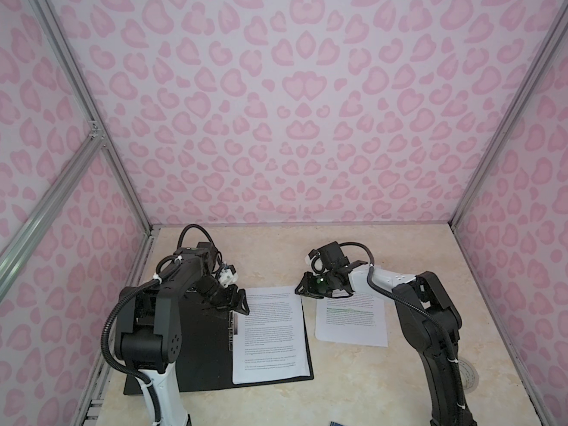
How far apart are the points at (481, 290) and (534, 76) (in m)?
0.641
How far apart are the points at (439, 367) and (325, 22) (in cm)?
81.7
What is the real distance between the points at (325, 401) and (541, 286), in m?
0.660
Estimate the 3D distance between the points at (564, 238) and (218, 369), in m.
0.952
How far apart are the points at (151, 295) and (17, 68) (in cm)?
58.8
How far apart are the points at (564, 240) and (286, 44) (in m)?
0.859
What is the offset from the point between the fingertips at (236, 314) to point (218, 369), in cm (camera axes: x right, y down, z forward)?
-3.9, 13.7, -6.1
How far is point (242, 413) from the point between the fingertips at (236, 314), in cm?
25.8
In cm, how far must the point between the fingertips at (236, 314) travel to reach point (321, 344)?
26.1
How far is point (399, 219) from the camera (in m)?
1.262
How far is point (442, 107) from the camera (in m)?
0.931
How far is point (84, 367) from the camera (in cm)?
89.9
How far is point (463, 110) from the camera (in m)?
0.938
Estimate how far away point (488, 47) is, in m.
0.819
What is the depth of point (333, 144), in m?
1.018
